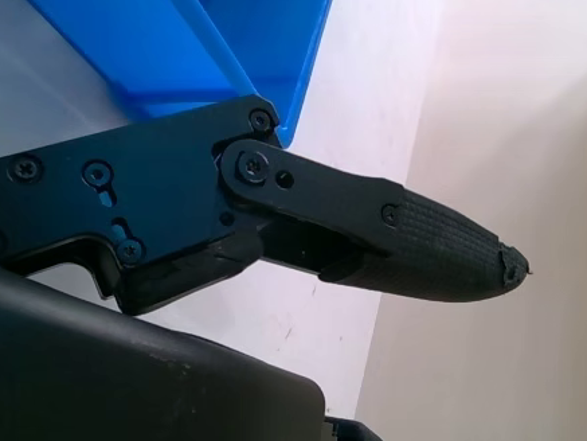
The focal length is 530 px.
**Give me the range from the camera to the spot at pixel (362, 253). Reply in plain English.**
9.3 centimetres, roughly.

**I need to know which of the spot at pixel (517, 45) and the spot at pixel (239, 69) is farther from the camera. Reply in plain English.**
Farther: the spot at pixel (517, 45)

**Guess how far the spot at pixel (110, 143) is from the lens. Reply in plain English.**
It's 8.0 centimetres away.

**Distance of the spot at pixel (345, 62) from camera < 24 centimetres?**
Nope.

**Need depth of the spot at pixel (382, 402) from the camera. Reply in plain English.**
About 56.7 centimetres.

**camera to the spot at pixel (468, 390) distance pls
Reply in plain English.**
Around 55.7 centimetres.

